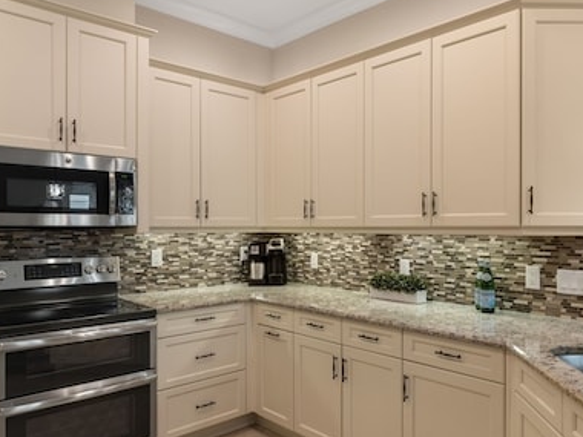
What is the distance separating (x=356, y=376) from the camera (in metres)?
2.55

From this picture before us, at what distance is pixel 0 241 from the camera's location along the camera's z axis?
2921 mm

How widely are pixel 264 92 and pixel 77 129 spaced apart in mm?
1461

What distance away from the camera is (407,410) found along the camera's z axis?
2272 millimetres

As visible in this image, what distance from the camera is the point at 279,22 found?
12.4 feet

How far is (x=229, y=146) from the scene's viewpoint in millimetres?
3601

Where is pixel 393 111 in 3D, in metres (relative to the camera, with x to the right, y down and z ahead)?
(0.63, -0.65, 2.75)

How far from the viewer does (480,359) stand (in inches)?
76.8

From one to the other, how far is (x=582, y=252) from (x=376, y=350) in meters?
1.17

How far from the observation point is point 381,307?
2.69 meters

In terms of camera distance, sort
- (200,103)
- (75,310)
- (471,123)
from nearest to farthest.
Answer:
(471,123) < (75,310) < (200,103)

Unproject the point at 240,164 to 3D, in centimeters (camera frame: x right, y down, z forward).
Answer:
(-37, -41, 365)

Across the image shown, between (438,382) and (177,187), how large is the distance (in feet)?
7.08

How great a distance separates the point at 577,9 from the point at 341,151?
155 cm

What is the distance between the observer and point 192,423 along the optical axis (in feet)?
9.98

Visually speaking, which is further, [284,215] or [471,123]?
[284,215]

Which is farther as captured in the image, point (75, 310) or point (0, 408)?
point (75, 310)

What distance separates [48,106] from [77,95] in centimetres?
17

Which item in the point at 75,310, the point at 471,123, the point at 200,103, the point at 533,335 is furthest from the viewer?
the point at 200,103

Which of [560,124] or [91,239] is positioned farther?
[91,239]

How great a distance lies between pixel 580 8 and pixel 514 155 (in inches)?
29.3

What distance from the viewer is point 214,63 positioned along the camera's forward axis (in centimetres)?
381

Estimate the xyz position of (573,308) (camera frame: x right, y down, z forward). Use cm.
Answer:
(142, 46, 215)
